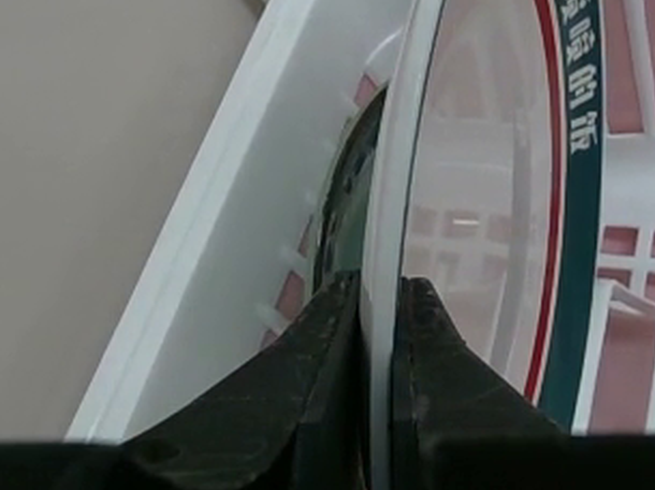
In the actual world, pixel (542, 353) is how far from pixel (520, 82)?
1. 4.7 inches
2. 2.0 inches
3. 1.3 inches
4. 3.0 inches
4.
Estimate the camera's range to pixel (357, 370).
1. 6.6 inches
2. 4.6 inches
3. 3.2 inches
2.
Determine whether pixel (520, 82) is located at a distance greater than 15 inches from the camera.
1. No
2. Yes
1.
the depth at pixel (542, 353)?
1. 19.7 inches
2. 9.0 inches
2.
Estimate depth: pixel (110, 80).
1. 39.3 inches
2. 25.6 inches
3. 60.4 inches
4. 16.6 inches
4.
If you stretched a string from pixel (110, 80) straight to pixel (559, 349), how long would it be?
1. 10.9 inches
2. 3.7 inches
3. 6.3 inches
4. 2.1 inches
1.
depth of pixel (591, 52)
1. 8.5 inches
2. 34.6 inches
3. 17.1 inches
1.
